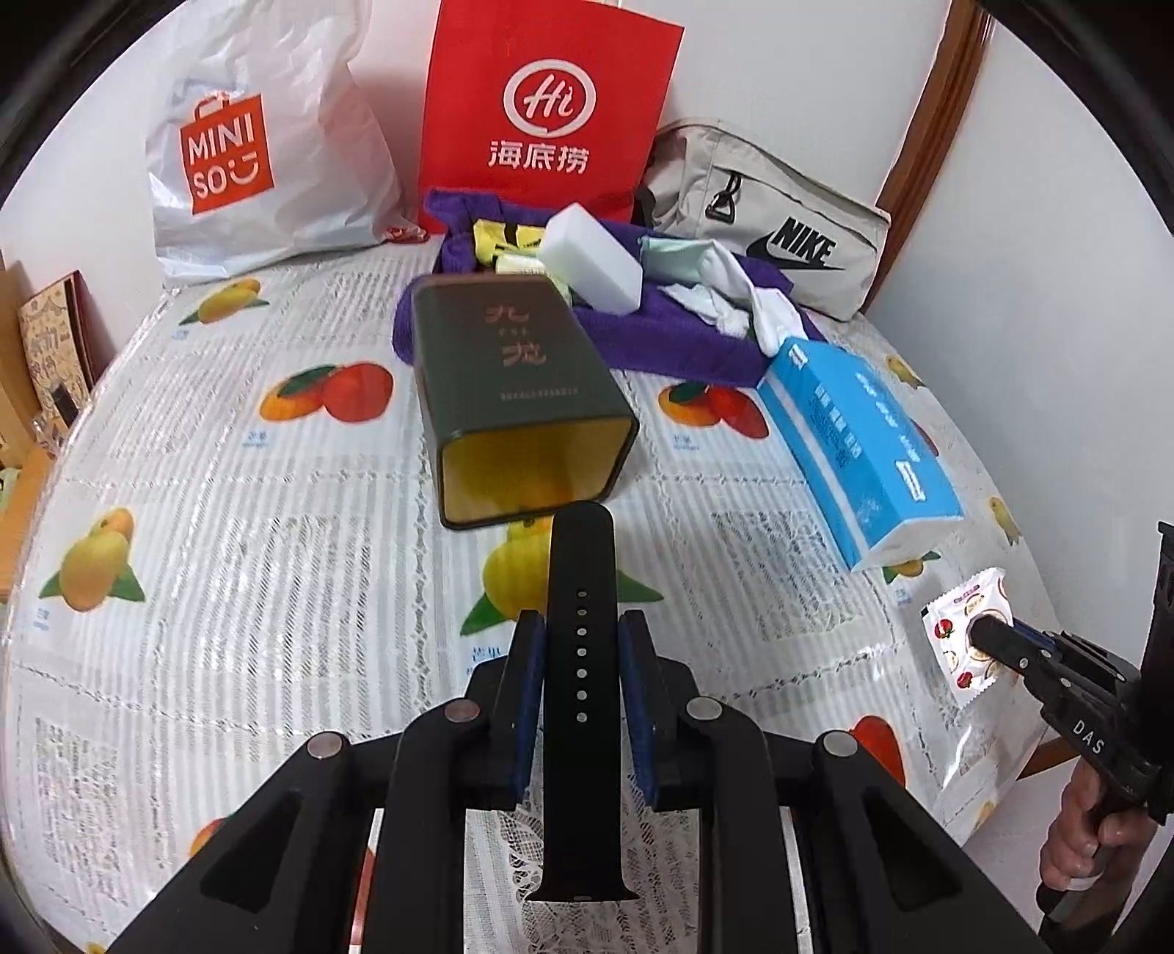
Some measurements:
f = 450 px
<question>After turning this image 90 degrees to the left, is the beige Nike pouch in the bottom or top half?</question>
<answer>top</answer>
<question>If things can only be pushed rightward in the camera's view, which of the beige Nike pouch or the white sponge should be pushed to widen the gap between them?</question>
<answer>the beige Nike pouch</answer>
